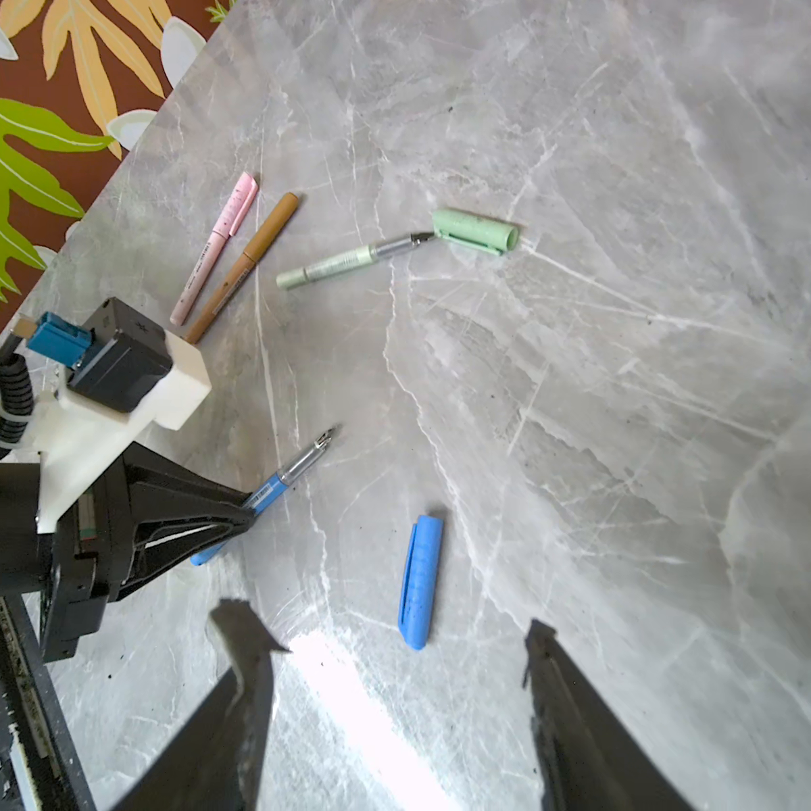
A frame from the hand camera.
Input: Would the pink pen seen at (245,190) have to move rightward in the image to sit directly above or below the blue pen cap seen at (426,533)?
Output: Yes
Input: What sign is the pink pen seen at (245,190)'s horizontal offset from centre if rightward counts as positive, positive or negative?
Output: Negative
Input: If I exchange the positions of the light green pen seen at (349,260) and the light green cap seen at (488,234), which way does the light green pen seen at (349,260) travel in this photo, right or left?
Output: Right
Input: Rotate this picture by 180°. Which side is the light green cap seen at (488,234) on relative to the light green pen seen at (349,260), left or right?
Output: Left
